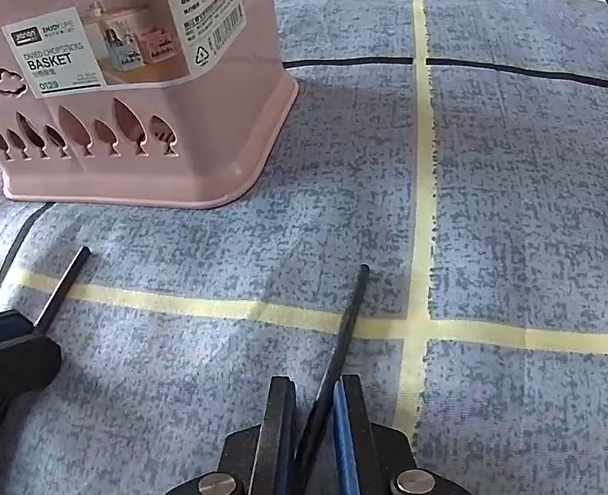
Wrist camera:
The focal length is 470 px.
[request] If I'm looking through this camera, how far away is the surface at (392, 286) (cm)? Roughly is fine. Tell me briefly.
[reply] The estimated depth of the surface at (392, 286) from the camera is 14 centimetres.
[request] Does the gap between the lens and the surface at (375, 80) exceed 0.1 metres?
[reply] yes
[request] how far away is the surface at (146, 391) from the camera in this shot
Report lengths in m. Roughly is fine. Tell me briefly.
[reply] The estimated depth of the surface at (146, 391) from the camera is 0.13 metres.
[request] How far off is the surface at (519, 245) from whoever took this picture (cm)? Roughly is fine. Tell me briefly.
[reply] The surface at (519, 245) lies at roughly 15 centimetres from the camera.
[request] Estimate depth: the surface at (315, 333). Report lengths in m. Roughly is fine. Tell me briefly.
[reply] The estimated depth of the surface at (315, 333) from the camera is 0.14 metres.
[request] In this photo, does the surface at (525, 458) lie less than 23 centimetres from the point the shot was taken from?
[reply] yes
